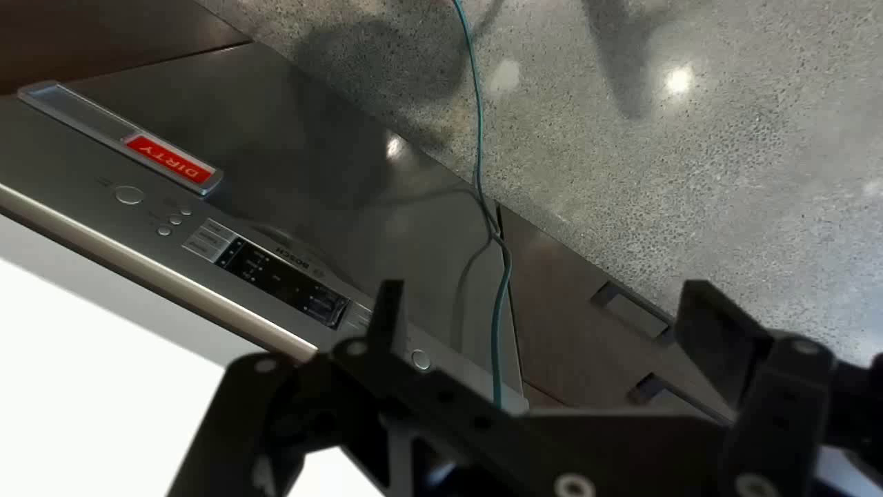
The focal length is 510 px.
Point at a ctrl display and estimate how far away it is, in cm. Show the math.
Pixel: (243, 259)
Endpoints: (226, 249), (341, 313)
Apparent span = √((341 − 226)² + (313 − 249)²) = 132 px
Real span ≈ 11.8 cm
Distance from the camera = focal length × real span / apparent span = 510 × 11.8 / 132 = 45.6 cm
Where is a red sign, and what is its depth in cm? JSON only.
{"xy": [161, 152], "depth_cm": 51.0}
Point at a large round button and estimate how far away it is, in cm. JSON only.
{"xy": [130, 195], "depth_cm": 43.3}
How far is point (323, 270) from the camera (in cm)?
50.4
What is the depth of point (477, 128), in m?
1.146
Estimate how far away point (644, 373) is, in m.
0.877
